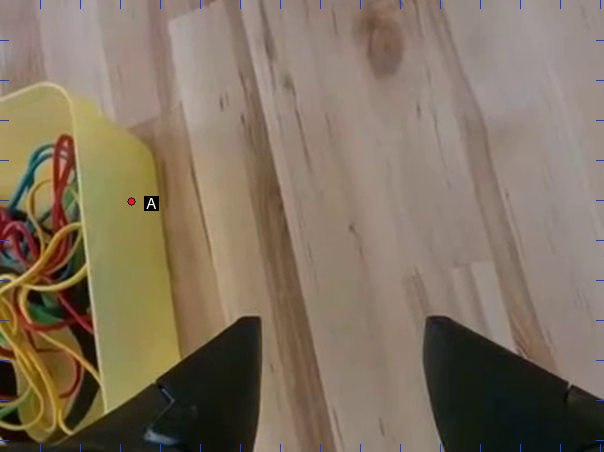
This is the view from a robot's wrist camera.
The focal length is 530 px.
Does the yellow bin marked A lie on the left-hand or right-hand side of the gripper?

left

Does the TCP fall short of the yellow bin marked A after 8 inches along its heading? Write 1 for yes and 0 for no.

0

